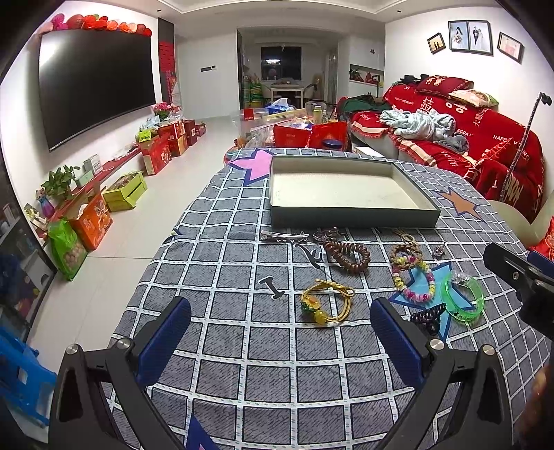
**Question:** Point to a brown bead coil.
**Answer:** (348, 254)

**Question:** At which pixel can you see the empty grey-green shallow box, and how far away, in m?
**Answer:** (350, 217), 0.29 m

